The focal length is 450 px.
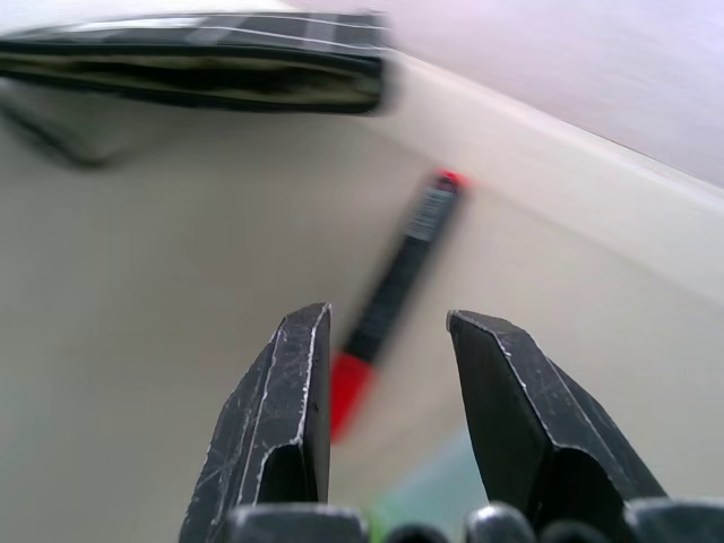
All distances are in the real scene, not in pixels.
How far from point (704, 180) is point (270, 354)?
229 mm

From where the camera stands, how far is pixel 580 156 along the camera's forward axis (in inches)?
8.27

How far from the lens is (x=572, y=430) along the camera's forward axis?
0.198 ft

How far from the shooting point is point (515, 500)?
6.6cm

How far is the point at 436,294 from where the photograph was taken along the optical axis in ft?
0.598

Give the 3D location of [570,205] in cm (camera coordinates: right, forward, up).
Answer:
(9.7, 20.0, 3.0)

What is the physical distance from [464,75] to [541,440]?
208 mm

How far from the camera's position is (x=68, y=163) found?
20.3 cm

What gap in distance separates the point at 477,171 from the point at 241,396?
0.170m

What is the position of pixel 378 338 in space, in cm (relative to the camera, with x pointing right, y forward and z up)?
(0.9, 17.4, -2.6)

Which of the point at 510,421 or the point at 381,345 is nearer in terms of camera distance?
the point at 510,421

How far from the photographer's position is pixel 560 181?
0.205m

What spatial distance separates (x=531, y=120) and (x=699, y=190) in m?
0.083

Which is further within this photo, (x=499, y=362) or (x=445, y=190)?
(x=445, y=190)

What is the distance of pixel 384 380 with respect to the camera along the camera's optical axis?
0.168m

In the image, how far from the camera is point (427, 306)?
180mm

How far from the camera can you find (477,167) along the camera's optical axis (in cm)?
20.6

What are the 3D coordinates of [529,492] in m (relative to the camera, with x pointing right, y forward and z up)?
(0.025, 0.063, -0.031)

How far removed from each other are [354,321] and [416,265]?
0.116 ft

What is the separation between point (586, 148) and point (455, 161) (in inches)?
2.57

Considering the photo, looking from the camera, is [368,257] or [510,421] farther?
[368,257]
